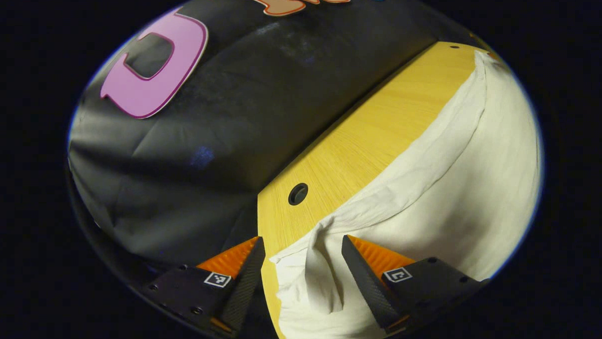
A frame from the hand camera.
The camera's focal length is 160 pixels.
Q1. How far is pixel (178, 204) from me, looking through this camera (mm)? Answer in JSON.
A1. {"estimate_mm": 296}

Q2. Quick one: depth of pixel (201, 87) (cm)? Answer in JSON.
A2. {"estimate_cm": 21.7}

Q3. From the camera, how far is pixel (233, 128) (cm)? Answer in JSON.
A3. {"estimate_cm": 29.2}

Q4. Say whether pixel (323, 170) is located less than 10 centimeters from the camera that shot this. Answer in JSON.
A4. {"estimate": false}

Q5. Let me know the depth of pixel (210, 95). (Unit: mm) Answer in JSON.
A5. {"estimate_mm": 234}

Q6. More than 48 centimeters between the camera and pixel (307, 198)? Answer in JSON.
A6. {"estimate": false}

